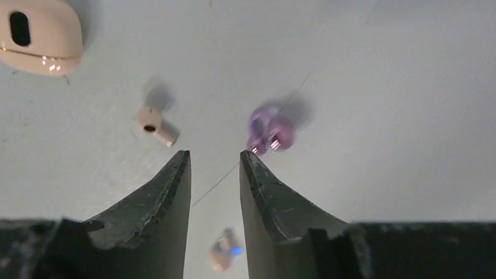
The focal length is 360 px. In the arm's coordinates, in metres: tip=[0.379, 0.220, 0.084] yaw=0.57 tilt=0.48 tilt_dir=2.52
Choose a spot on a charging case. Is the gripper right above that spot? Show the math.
Charging case: at (32, 21)
Where the gripper would land: (237, 95)
Gap right in the image ~ -0.106 m
Gap up in the image ~ 0.043 m
Image right, in the arm's axes = (cos(yaw), sin(yaw)) = (cos(0.57), sin(0.57)) = (0.842, 0.540)
Image up, in the arm's axes = (-sin(yaw), cos(yaw)) = (-0.540, 0.842)
Move = gap right * image right + gap up * image up = -0.106 * (0.842, 0.540) + 0.043 * (-0.540, 0.842) = (-0.112, -0.021) m
Goal = tip + move = (0.379, 0.220) + (-0.112, -0.021) = (0.267, 0.199) m
Distance to move = sqrt((-0.112)**2 + (-0.021)**2) = 0.114 m
Lined up (within 0.02 m)? 0.114 >= 0.02, so no
